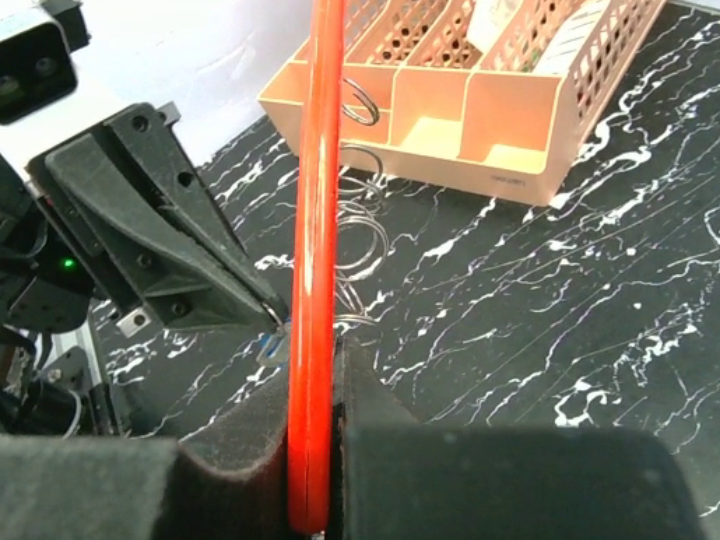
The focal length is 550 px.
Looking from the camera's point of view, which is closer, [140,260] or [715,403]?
[140,260]

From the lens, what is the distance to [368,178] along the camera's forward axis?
596 millimetres

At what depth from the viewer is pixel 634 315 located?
1.293ft

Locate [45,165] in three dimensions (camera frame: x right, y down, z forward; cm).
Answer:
(-13.6, -4.5, 23.7)

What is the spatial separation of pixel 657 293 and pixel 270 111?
428 millimetres

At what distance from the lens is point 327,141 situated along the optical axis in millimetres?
89

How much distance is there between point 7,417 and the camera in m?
0.464

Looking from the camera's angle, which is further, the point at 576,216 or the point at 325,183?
the point at 576,216

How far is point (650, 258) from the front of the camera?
0.414 m

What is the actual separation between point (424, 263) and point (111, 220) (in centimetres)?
30.9

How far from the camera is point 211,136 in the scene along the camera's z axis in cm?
76.3

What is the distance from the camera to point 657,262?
411 mm

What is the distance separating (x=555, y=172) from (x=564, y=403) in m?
0.201

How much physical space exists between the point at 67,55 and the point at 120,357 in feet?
1.365

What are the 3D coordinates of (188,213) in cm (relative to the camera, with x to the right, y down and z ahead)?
(-7.7, -2.5, 24.5)

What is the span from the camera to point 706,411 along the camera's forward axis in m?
0.339

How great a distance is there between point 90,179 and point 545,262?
343 millimetres

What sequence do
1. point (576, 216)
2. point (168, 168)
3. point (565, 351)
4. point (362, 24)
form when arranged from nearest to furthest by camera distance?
1. point (168, 168)
2. point (565, 351)
3. point (576, 216)
4. point (362, 24)

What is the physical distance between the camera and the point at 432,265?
1.617 ft

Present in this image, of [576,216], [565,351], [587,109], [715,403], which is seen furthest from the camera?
[587,109]

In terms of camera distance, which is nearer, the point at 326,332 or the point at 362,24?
the point at 326,332

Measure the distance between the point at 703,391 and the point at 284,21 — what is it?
64.6 cm

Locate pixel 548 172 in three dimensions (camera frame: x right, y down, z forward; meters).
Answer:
(0.157, -0.081, 0.461)
